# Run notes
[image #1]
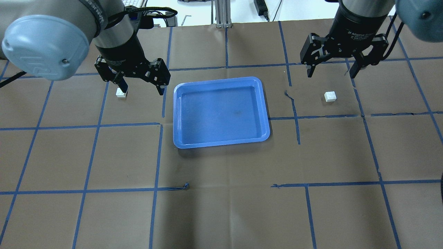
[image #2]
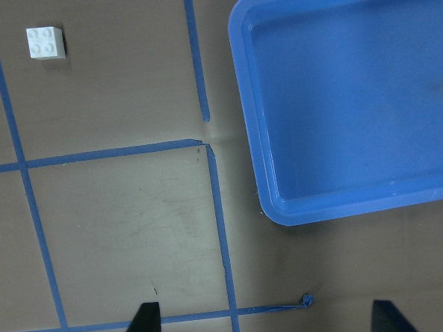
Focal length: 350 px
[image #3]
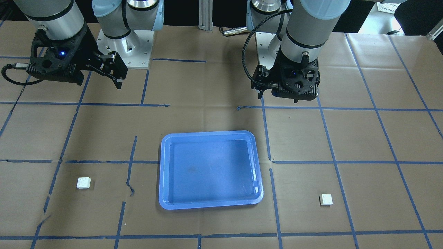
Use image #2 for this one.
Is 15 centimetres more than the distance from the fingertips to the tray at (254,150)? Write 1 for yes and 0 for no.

0

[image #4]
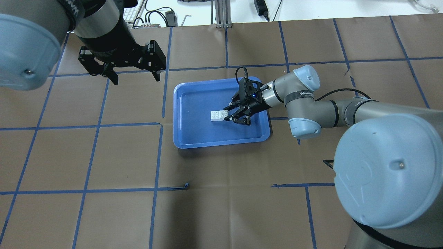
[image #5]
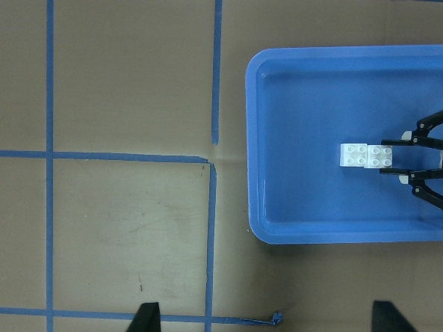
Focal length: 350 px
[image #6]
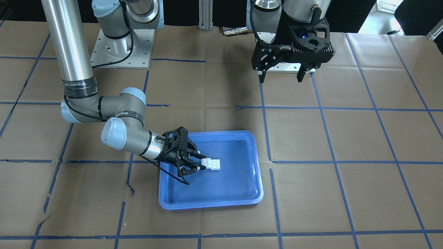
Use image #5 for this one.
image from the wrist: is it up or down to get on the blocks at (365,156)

up

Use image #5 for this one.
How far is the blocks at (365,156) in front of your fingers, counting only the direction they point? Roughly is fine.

approximately 33 centimetres

